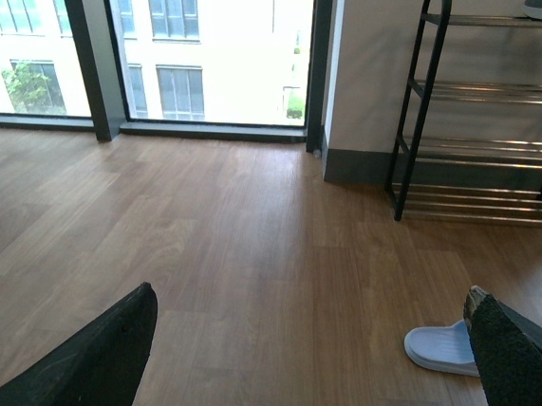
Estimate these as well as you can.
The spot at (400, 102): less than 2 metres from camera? yes
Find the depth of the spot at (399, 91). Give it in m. 1.125
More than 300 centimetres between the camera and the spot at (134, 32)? no
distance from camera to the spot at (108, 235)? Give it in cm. 99.1
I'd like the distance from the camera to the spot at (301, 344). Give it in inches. 27.2
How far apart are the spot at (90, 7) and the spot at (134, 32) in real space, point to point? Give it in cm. 21.4
